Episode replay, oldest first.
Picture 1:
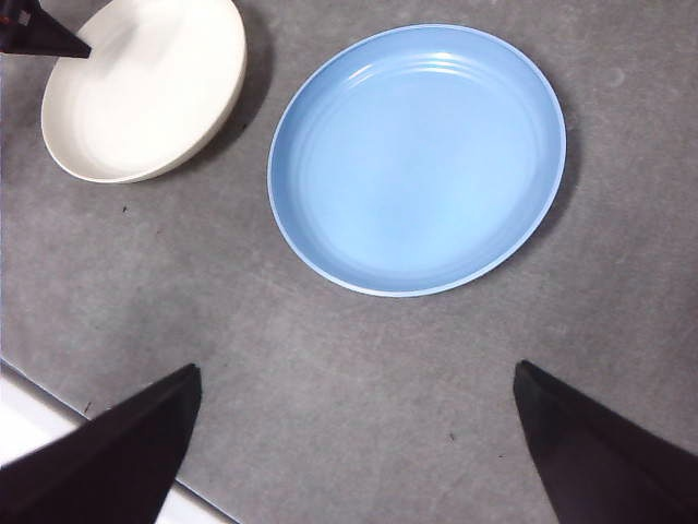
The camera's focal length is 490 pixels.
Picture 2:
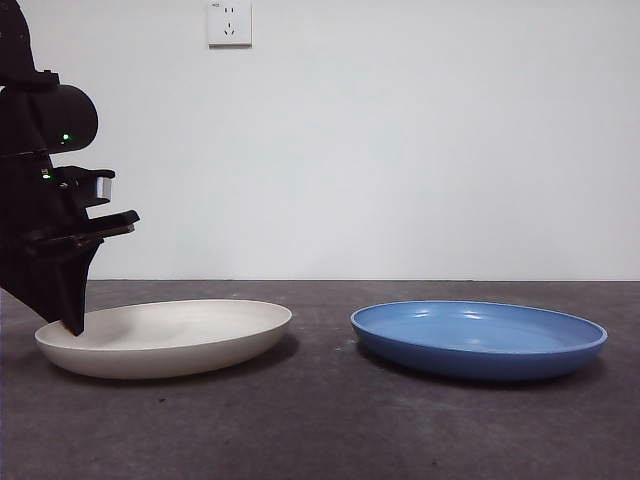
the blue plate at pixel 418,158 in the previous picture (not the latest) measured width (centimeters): 19.8
